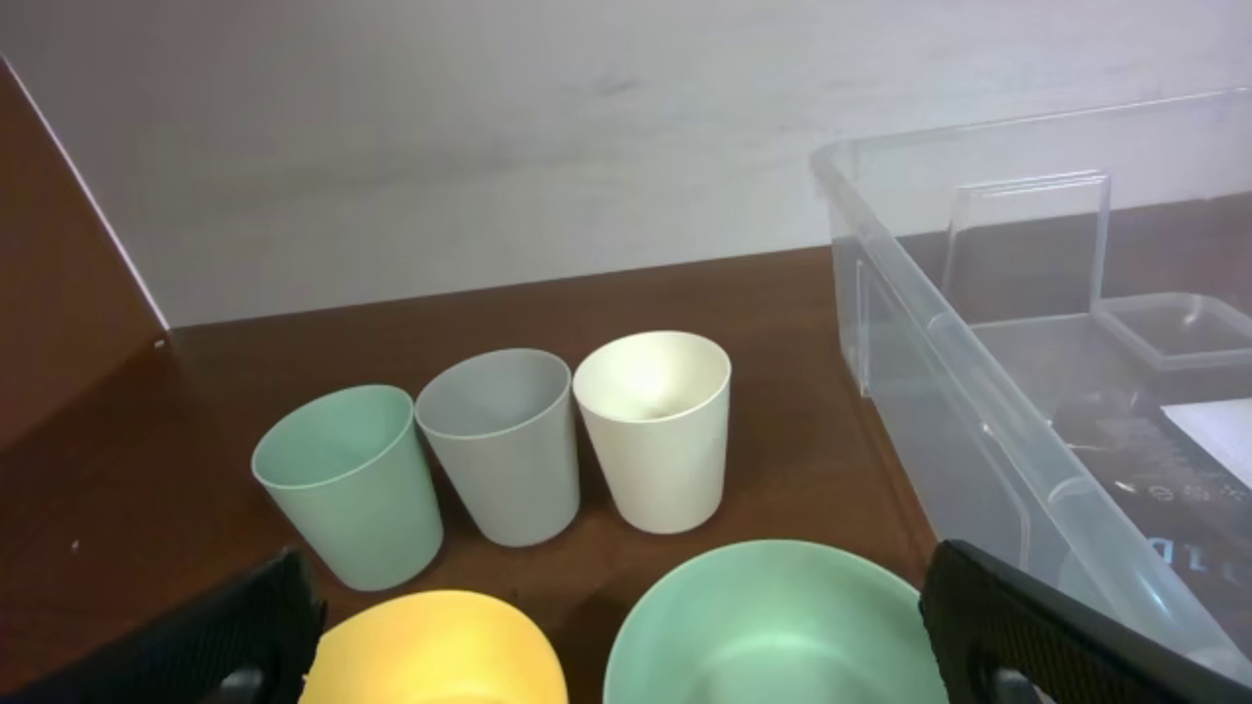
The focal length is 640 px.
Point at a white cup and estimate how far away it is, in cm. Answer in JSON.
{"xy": [654, 378], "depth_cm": 34.6}
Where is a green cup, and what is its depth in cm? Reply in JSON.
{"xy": [376, 480], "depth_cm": 28.0}
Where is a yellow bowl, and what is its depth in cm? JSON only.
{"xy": [441, 648], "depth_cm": 25.7}
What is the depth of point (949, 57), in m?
0.527
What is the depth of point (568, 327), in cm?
54.7
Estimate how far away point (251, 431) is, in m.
0.478
